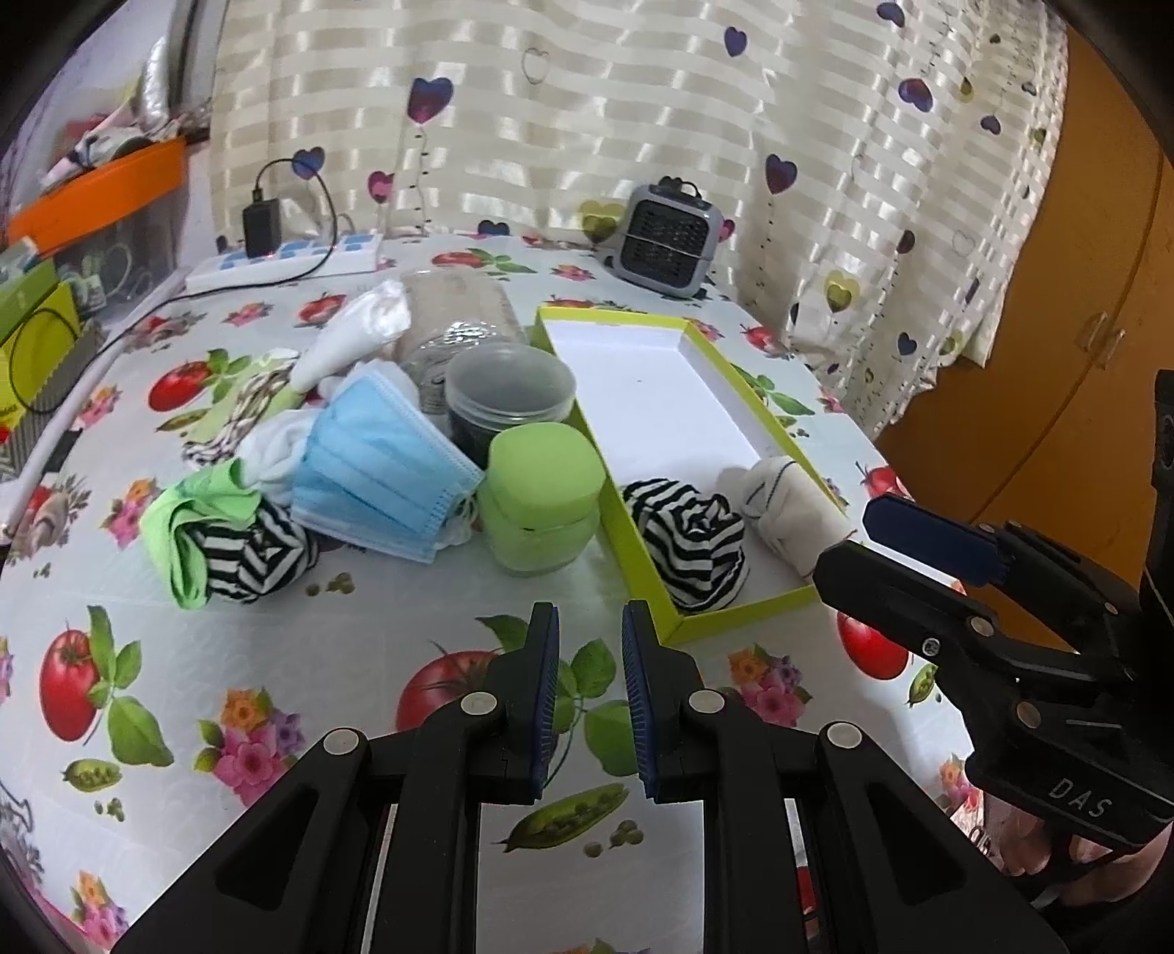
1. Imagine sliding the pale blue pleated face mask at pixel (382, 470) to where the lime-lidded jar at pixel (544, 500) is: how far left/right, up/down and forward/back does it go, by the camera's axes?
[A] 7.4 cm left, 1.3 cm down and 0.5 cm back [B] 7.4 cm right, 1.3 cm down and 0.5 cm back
[B] 7.4 cm right, 1.3 cm down and 0.5 cm back
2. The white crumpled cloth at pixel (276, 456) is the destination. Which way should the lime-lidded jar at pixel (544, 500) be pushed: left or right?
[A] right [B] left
[B] left
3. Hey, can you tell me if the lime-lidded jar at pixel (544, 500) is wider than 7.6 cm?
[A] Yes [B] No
[B] No
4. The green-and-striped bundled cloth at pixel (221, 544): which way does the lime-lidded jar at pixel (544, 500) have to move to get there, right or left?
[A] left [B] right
[A] left
